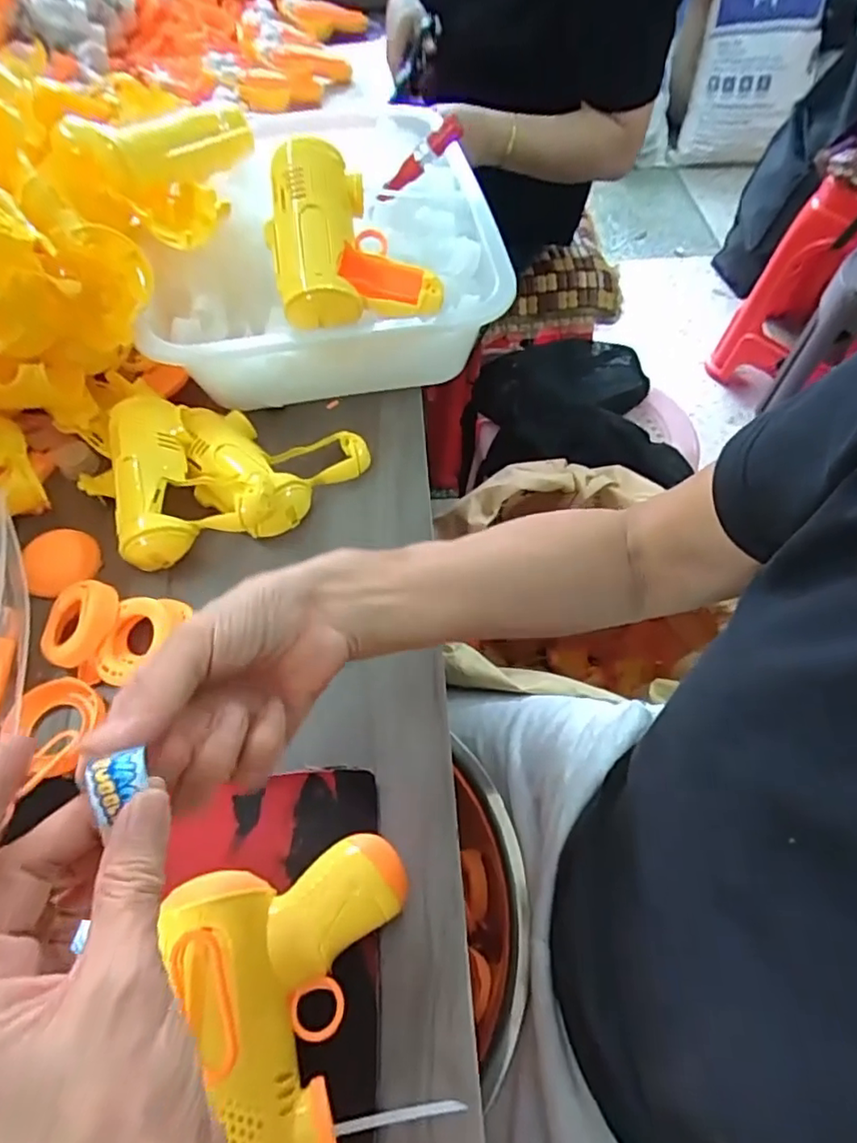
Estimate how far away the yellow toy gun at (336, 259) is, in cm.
46.0
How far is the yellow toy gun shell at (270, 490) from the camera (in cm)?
47.3
